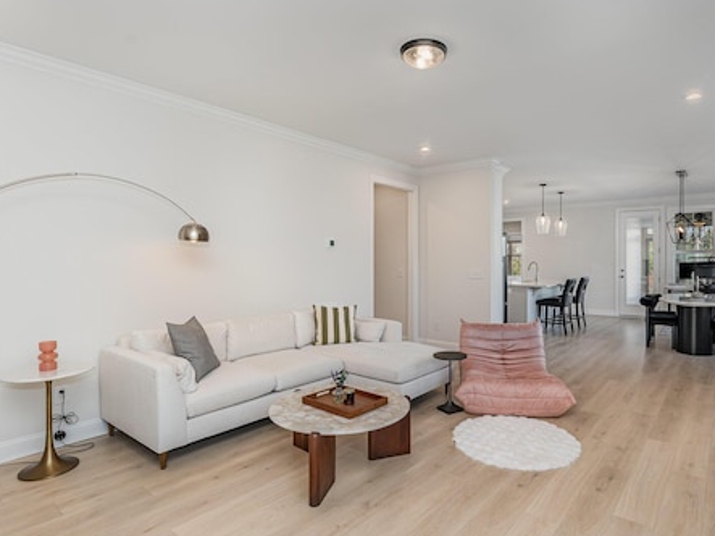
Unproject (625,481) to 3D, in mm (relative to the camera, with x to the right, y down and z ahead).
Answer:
(1616, 1285, 2488)

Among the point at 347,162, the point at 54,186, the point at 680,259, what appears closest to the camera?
the point at 54,186

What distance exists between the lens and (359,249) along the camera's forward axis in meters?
5.64

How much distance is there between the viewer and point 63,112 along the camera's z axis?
3.42 metres

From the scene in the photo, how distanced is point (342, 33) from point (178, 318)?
2.72 meters

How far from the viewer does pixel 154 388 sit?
9.60 ft

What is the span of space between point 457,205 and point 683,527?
4.61m

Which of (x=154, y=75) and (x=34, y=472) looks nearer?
(x=34, y=472)

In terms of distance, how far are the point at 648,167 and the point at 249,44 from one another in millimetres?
5683

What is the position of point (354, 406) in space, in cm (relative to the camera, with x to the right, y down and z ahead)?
(-1, 86, 277)

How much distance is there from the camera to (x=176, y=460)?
10.1ft

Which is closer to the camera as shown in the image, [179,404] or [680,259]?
[179,404]

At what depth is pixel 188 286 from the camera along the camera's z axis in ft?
13.4

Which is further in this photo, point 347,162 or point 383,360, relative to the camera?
point 347,162

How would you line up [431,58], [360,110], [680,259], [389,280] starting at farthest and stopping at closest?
[680,259] > [389,280] > [360,110] > [431,58]

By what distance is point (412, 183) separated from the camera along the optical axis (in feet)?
21.0

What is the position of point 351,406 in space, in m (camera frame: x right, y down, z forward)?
(-0.03, 0.86, 2.77)

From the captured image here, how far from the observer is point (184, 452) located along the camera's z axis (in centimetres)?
322

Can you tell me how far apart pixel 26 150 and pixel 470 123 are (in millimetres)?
3633

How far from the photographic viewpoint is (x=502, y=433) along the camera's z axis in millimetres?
3240

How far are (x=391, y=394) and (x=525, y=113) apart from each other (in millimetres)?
2872

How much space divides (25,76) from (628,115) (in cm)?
487

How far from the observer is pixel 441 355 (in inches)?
154
